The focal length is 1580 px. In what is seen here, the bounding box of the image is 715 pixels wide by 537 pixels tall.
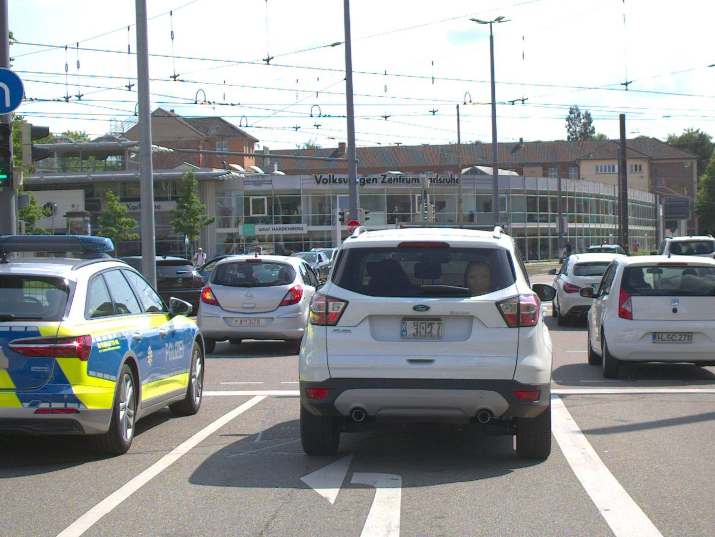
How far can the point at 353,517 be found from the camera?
9.06 meters

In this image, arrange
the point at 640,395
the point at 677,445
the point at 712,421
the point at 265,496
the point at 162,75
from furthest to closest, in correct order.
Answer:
the point at 162,75, the point at 640,395, the point at 712,421, the point at 677,445, the point at 265,496

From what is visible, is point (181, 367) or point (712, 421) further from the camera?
point (712, 421)

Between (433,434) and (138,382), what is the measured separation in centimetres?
222

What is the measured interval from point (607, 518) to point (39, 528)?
3237mm

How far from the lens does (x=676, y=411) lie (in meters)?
15.3

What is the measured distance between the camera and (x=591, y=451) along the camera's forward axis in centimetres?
1209

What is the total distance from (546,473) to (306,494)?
1886 mm

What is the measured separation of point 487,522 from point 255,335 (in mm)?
14380

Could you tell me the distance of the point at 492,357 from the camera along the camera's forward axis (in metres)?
10.5

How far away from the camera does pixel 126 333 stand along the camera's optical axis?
1139 cm

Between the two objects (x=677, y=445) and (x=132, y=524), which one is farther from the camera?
(x=677, y=445)

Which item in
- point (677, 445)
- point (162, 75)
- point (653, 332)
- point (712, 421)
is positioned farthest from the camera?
point (162, 75)

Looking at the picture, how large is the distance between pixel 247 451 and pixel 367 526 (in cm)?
341

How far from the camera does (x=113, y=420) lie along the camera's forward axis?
11.0m

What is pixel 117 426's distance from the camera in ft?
35.5

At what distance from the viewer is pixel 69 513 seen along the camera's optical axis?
10151mm

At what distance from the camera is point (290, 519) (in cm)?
903

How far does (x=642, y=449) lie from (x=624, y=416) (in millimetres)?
2630

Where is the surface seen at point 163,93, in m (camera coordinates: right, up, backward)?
(-3.40, 3.03, -27.58)

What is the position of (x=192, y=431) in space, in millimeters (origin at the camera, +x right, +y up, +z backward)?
(-1402, -1370, -13376)

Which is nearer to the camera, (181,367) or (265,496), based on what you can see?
(265,496)

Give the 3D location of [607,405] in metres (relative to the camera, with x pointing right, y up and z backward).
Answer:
(2.50, -1.36, -15.79)
